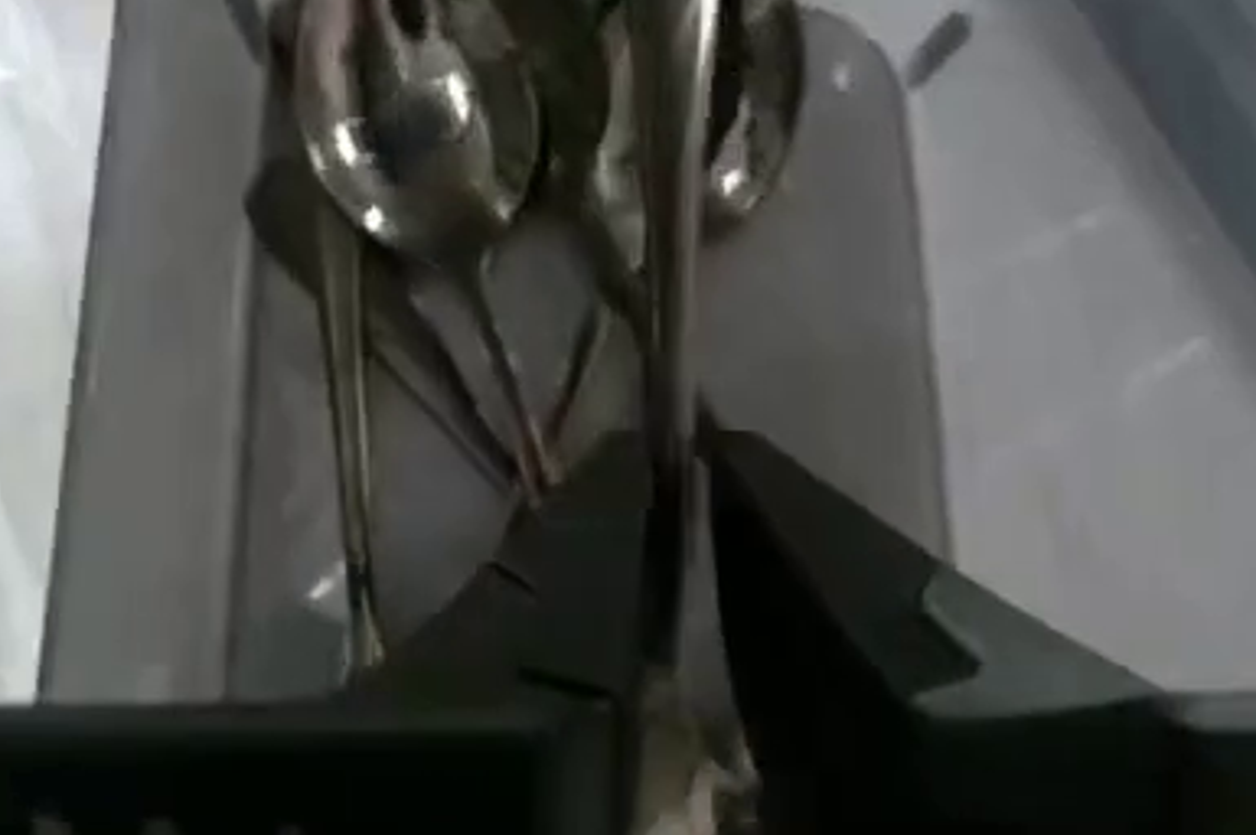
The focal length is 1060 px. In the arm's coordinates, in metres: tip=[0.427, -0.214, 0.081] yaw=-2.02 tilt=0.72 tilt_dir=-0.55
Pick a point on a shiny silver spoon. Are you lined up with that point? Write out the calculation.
Shiny silver spoon: at (415, 89)
Spot straight below the gripper: (628, 570)
Gap right in the image ≈ -0.036 m
Gap up in the image ≈ 0.068 m
Image right, in the arm's axes = (cos(yaw), sin(yaw)) = (cos(-2.02), sin(-2.02)) = (-0.434, -0.901)
Image up, in the arm's axes = (-sin(yaw), cos(yaw)) = (0.901, -0.434)
Move = gap right × image right + gap up × image up = -0.036 × (-0.434, -0.901) + 0.068 × (0.901, -0.434) = (0.077, 0.003) m
Goal = tip + move = (0.427, -0.214) + (0.077, 0.003) = (0.504, -0.211) m
Distance to move = √(0.077² + 0.003²) = 0.077 m
Lined up (within 0.02 m)? 0.077 ≥ 0.02, so no
